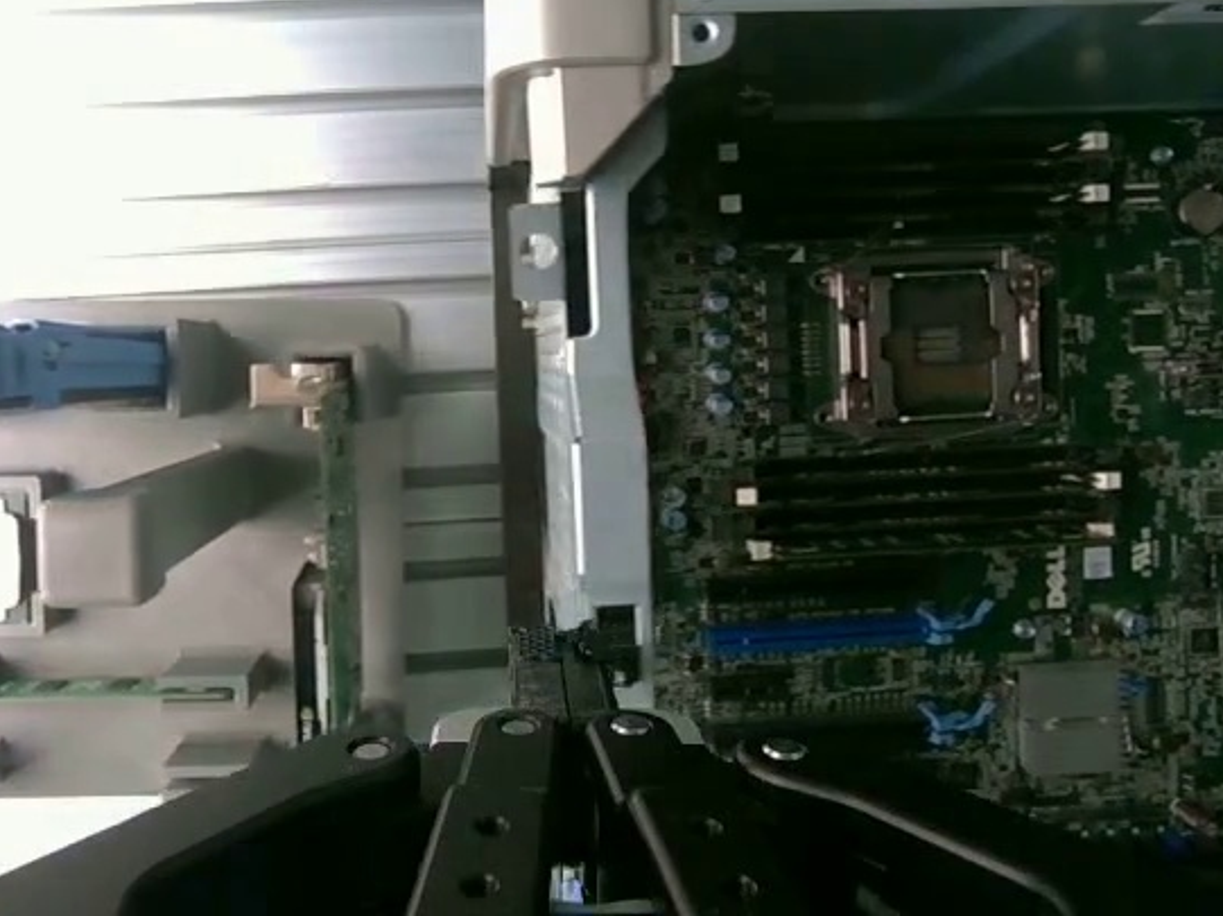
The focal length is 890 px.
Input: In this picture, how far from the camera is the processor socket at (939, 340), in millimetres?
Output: Looking through the camera, the processor socket at (939, 340) is about 362 millimetres away.
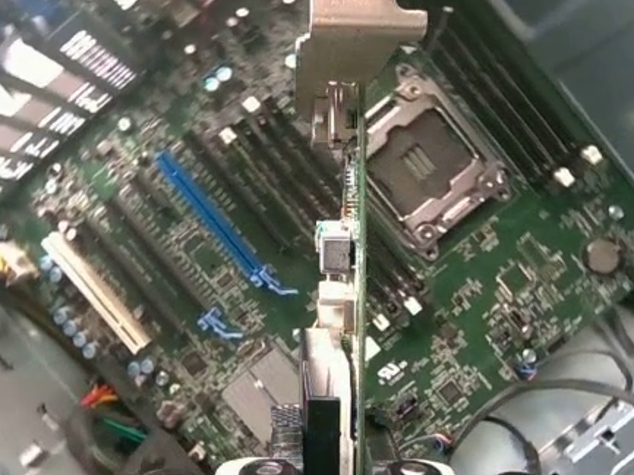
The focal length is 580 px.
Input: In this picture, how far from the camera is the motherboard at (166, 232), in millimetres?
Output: Looking through the camera, the motherboard at (166, 232) is about 349 millimetres away.
